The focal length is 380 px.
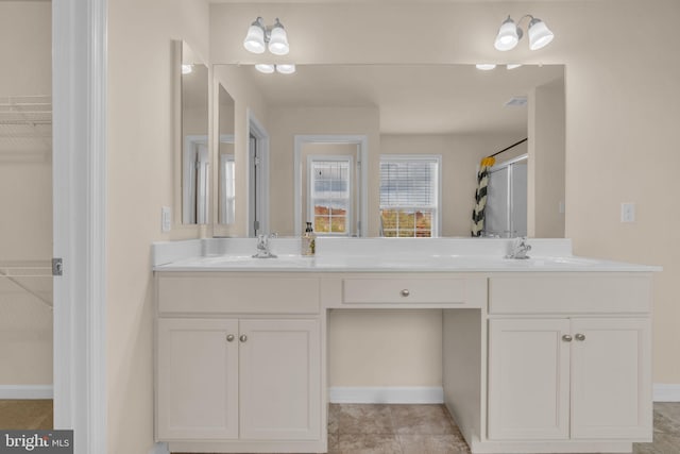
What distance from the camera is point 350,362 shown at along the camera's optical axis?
2.17m

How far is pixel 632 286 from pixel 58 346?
6.93 feet

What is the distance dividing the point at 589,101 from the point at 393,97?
1.08m

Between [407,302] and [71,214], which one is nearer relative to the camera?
[71,214]

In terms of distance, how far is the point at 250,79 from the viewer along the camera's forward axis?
2.17m

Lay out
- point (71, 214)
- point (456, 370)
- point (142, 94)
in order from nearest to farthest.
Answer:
point (71, 214) → point (142, 94) → point (456, 370)

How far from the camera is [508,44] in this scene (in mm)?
2053

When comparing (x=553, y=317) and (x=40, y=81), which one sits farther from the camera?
(x=40, y=81)

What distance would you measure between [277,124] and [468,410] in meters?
1.76

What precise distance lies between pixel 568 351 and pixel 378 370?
99cm

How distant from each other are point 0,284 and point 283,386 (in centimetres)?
192

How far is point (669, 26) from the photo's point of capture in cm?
212

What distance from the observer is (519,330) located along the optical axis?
157cm

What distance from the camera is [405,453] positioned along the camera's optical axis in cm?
170

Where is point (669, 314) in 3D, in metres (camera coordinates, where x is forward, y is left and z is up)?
(2.14, -1.86, -0.49)

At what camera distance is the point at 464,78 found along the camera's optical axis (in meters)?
2.17

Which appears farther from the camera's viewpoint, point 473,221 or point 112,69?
point 473,221

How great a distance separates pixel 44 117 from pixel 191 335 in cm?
168

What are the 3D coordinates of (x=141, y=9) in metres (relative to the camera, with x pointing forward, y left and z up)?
(1.44, 0.75, 0.83)

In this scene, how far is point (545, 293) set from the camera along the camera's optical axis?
5.13 ft

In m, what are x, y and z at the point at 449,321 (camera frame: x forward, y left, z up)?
(2.02, -0.58, -0.50)

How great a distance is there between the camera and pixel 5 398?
2215mm

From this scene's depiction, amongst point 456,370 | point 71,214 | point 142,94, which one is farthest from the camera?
point 456,370
